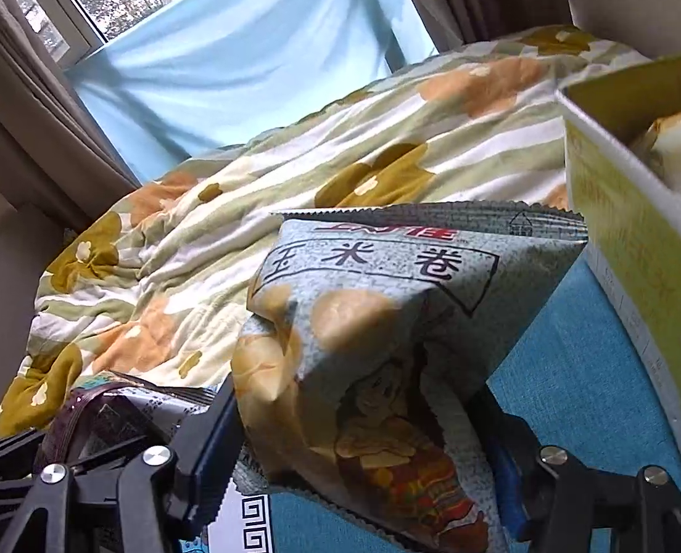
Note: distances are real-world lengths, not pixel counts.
As the crow flies, point <427, 40> to point <506, 438> is 132.3 centimeters.
Between point <187, 513> and point <203, 114>, the one closer to the camera is point <187, 513>.
Along the camera's viewing axis, point <427, 40> is 107.5 centimeters out.
Seen from the camera, point <673, 199> lies at a depth of 9.8 centimeters.
From the lens, point <42, 176> is about 101.0 centimeters away.
The distance separating point <673, 199> and point <181, 131> is roughly 139.9 centimeters.
Measured from the camera, point <181, 131> is 120.9 centimeters away.
In camera coordinates, point <506, 438> has a depth of 7.8 centimeters.
